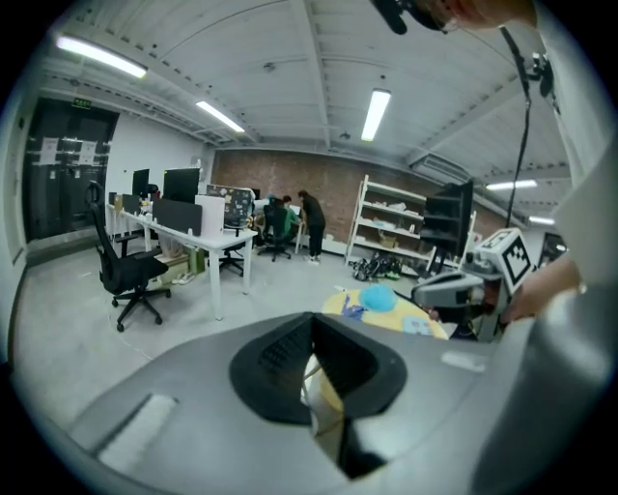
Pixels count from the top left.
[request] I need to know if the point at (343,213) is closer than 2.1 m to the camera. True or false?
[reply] False
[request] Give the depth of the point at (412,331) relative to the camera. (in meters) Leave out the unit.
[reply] 0.47
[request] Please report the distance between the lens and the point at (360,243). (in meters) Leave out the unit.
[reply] 3.09
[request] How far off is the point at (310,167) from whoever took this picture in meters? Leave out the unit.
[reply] 3.57
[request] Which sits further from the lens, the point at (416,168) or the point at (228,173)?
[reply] point at (228,173)
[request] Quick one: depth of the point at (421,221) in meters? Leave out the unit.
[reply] 3.13
